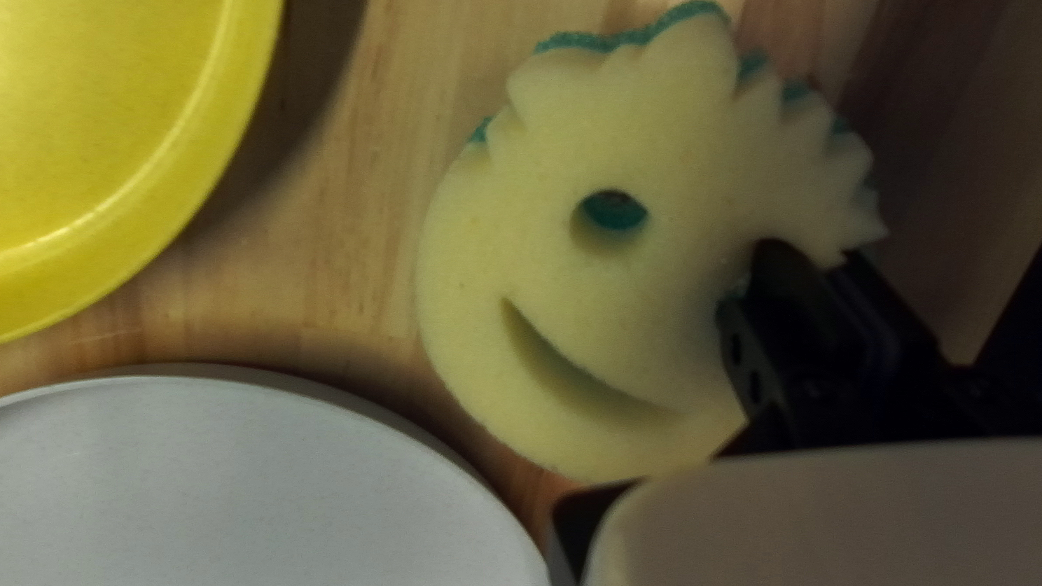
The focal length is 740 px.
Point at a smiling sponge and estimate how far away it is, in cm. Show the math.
Pixel: (655, 157)
Edge pixels: (492, 432), (765, 62)
Size in pixels = √((765 - 492)² + (432 - 62)²) = 460 px
True size ≈ 9.4 cm
Distance = focal length × true size / size in pixels = 740 × 9.4 / 460 = 15.1 cm
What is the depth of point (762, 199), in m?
0.141
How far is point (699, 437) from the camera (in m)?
0.166
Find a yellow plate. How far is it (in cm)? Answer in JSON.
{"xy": [53, 54], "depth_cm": 18.5}
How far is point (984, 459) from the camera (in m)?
0.078
